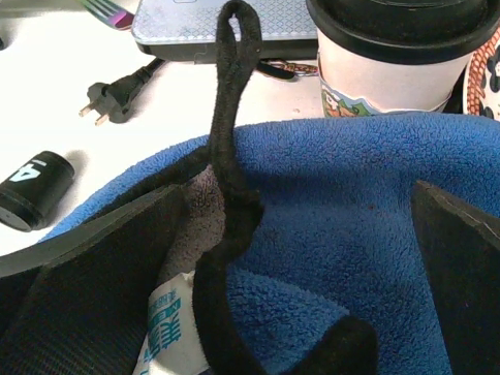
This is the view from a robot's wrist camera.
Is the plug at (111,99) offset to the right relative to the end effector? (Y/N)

N

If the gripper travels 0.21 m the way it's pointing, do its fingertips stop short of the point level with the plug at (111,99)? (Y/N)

N

